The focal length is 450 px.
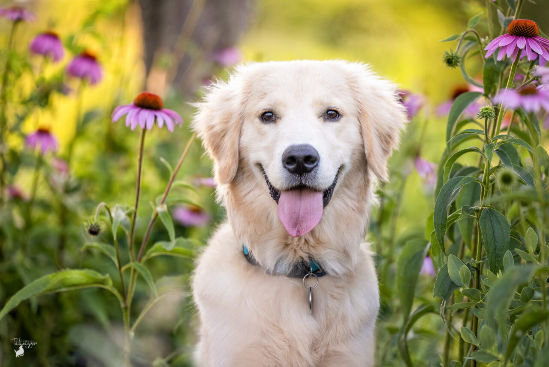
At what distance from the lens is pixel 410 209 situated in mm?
5641

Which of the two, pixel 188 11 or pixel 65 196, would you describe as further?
pixel 188 11

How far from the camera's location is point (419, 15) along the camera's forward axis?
1070cm

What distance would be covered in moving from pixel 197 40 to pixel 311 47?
21.1 ft

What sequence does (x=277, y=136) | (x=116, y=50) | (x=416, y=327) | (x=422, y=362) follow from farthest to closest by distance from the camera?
1. (x=116, y=50)
2. (x=416, y=327)
3. (x=422, y=362)
4. (x=277, y=136)

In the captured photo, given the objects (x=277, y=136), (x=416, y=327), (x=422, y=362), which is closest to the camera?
(x=277, y=136)

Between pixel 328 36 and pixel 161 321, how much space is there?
9.80 m

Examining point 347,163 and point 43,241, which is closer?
point 347,163

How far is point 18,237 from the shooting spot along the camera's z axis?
289cm

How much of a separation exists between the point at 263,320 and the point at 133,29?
499cm

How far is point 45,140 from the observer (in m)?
2.83

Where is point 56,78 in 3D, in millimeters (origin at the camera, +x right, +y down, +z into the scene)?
(-1442, -695, 2998)

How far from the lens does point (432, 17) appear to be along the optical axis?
10438mm

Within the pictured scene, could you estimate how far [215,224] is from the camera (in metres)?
2.97

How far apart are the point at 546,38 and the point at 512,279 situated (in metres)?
1.24

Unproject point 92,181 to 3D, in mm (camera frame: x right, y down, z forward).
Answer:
(-1431, -12, 3557)

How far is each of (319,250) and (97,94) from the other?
183 inches

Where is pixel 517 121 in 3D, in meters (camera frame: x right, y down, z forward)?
(1.30, -0.33, 2.42)

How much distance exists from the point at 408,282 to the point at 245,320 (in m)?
0.83

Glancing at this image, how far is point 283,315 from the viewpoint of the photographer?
2045 millimetres

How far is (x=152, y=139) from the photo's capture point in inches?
152

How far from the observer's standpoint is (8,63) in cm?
285
